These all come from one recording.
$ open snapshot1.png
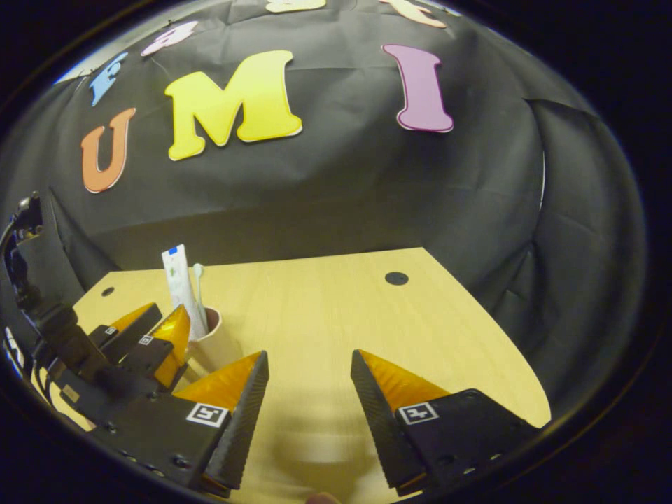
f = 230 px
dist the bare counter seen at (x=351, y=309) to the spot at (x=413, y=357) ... 0.15 metres
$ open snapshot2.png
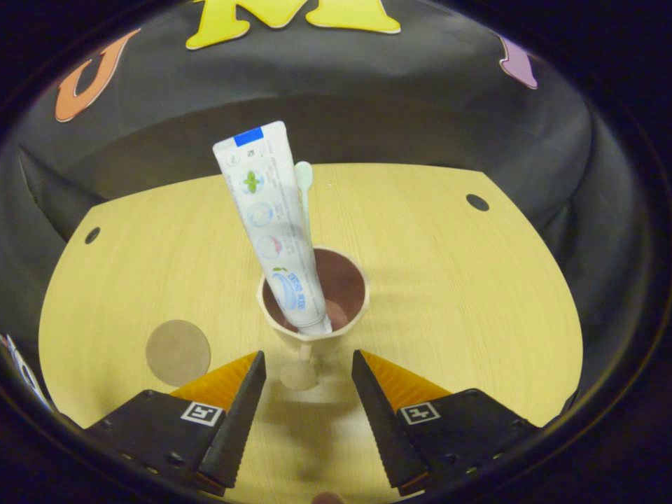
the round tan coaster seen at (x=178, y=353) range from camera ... 0.17 metres
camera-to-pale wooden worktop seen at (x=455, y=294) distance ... 0.24 metres
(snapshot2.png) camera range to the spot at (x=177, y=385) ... 0.15 metres
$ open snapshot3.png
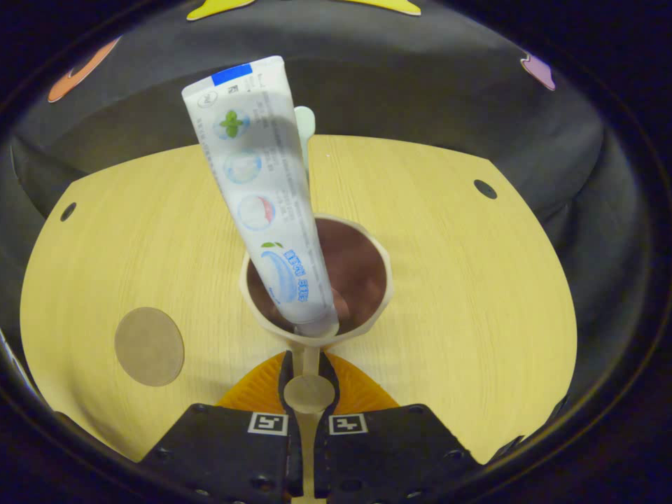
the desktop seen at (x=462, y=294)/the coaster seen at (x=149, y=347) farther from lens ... the desktop
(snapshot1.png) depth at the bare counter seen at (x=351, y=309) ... 0.38 metres
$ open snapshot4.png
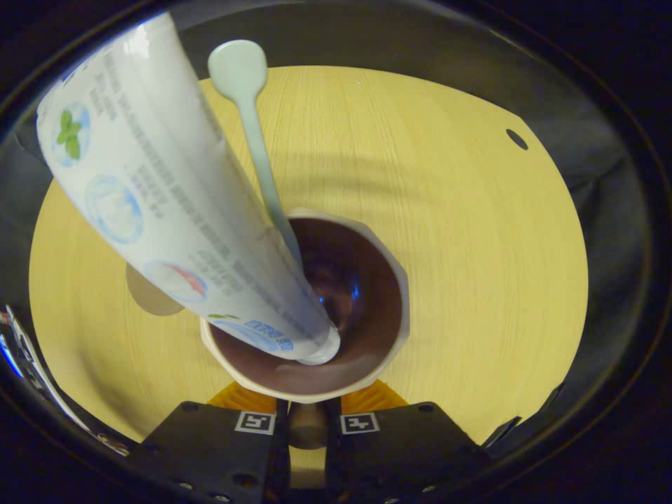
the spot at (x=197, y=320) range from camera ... 0.16 metres
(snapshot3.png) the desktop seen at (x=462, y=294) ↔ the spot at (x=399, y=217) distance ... 0.12 metres
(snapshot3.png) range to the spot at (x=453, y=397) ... 0.15 metres
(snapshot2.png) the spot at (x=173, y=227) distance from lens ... 0.28 metres
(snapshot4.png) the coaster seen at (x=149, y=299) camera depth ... 0.16 metres
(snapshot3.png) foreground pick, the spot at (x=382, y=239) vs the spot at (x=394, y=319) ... the spot at (x=394, y=319)
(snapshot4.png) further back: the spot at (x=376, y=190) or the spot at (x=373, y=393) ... the spot at (x=376, y=190)
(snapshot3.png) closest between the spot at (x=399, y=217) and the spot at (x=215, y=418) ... the spot at (x=215, y=418)
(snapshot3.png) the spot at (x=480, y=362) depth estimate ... 0.17 metres
